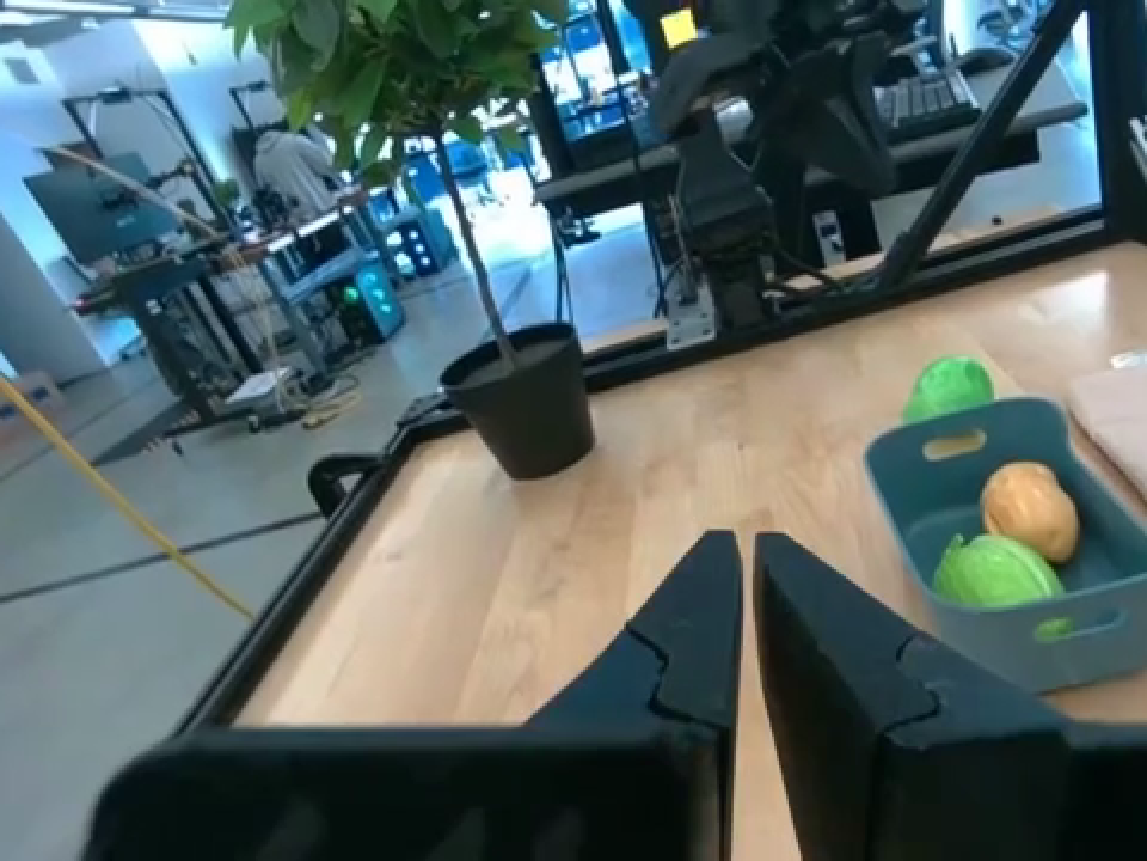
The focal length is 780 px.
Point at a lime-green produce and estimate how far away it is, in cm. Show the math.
Position in the image: (952, 386)
Endpoints: (912, 394), (988, 374)
Span in the image = sqrt((988 - 912)^2 + (394 - 374)^2) = 79 px
True span ≈ 4.9 cm
Depth = focal length * true span / span in the image = 780 * 4.9 / 79 = 48.4 cm
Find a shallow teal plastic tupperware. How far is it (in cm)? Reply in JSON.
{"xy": [1052, 658], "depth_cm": 30.8}
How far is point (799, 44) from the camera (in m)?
0.400
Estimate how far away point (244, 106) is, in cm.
499.0
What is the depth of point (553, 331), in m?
0.681
